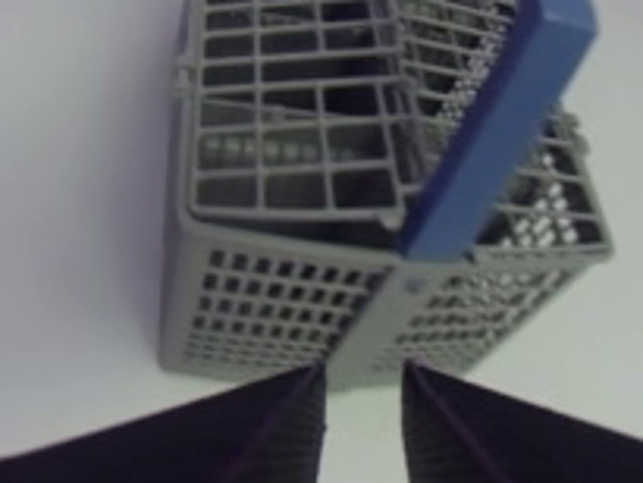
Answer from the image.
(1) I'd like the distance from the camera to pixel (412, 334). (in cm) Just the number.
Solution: 26.4
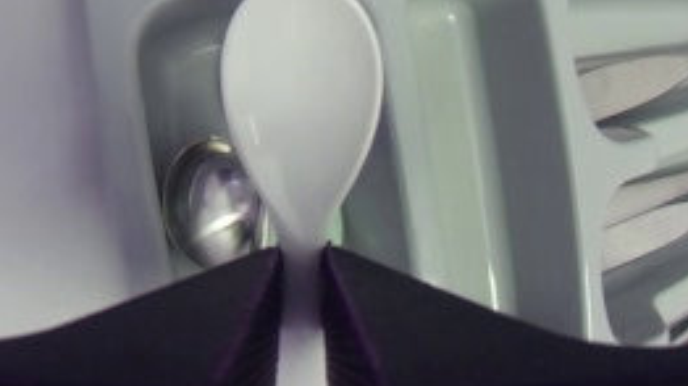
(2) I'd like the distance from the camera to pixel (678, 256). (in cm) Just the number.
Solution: 22.3
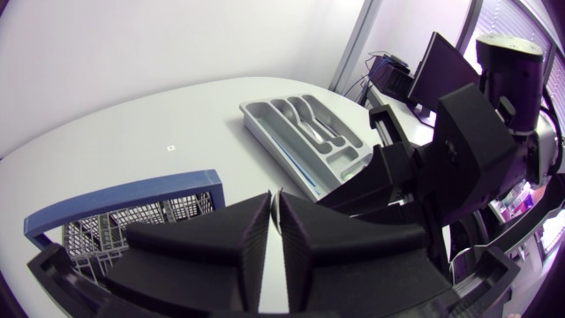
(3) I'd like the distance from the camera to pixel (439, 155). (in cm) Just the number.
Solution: 8.7
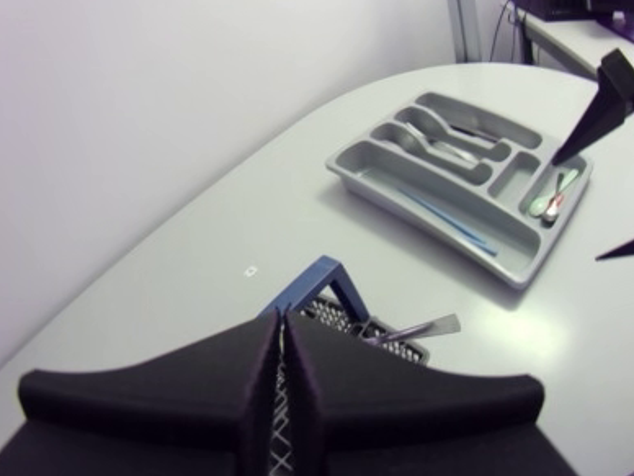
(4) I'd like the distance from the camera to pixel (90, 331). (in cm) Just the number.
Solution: 55.3
